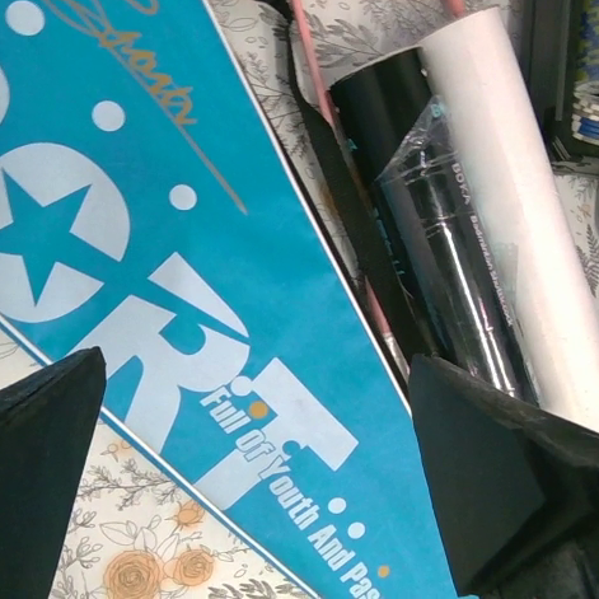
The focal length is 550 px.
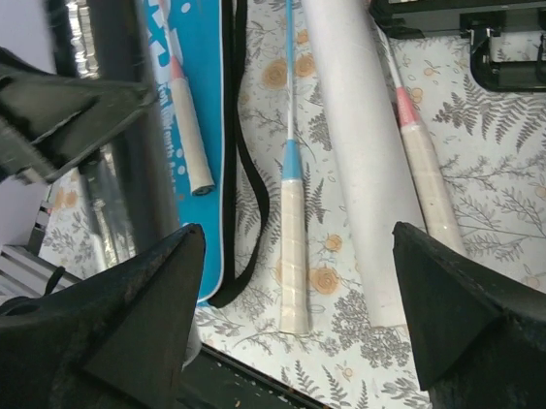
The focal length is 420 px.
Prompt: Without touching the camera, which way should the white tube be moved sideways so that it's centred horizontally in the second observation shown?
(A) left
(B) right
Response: A

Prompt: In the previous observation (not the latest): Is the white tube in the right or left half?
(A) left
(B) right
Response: B

